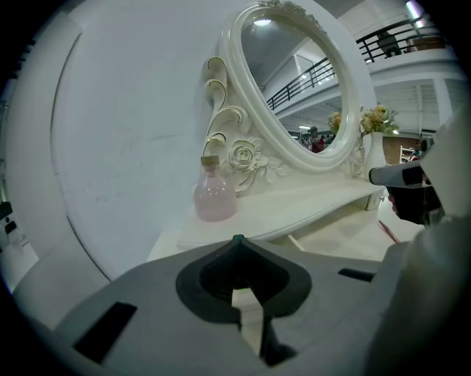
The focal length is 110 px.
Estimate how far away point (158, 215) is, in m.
0.267
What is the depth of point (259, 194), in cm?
27.1
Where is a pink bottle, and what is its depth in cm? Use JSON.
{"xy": [215, 199], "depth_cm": 17.6}
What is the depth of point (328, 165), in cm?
28.1
